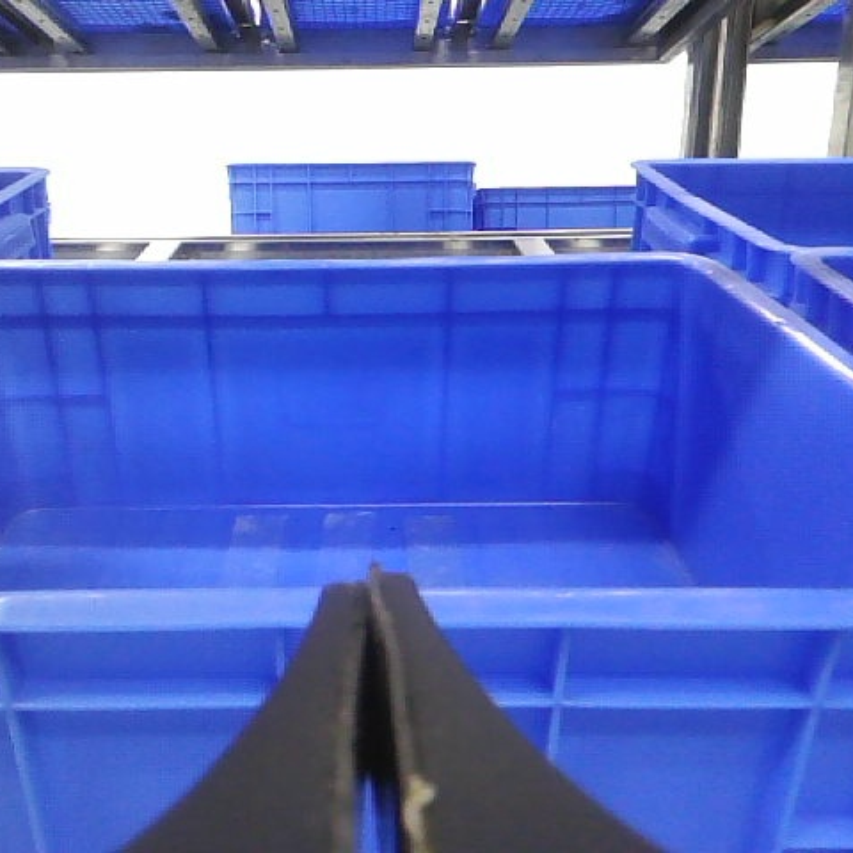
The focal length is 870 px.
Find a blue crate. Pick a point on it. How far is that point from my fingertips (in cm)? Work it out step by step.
Where the fingertips would meet: at (369, 644), depth ≈ 11.7 cm
Blue crate: at (295, 196), depth ≈ 145.4 cm
Ahead = object depth - fingertip depth = 145.4 - 11.7 = 133.7 cm
Right of the fingertips ≈ -11.4 cm
Down from the fingertips ≈ -38.5 cm
Total distance = sqrt(ahead^2 + right^2 + down^2) = sqrt(133.7^2 + (-11.4)^2 + (-38.5)^2) = 139.6 cm
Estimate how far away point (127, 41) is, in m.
1.930
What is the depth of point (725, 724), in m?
0.220
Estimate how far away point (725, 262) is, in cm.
56.7
